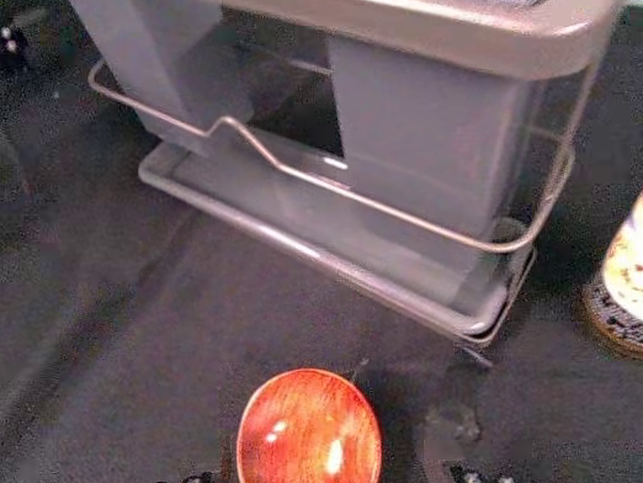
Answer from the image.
### Is the spot at pixel (599, 116) more distant from the camera than 17 cm?
yep

### Check whether the distance from the camera to the spot at pixel (222, 189) exceeds 10 cm.
yep

### Where along the depth axis is the spot at pixel (12, 387), counting from the camera? Answer in a sentence.
From the viewpoint of this photo, the spot at pixel (12, 387) is 26.7 cm away.

